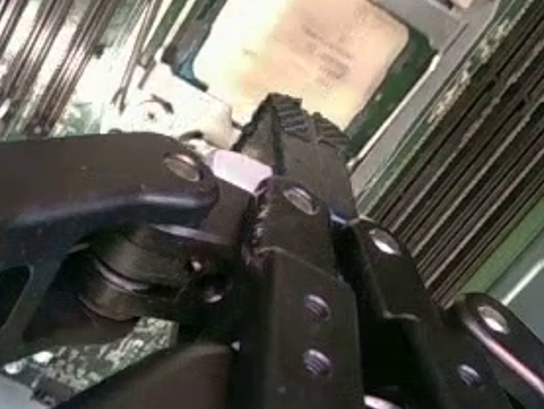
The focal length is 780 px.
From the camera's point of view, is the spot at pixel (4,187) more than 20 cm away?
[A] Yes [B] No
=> [B]
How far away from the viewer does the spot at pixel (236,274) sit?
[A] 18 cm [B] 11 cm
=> [B]
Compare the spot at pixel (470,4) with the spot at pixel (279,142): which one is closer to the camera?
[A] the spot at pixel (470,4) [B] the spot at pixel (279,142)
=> [B]
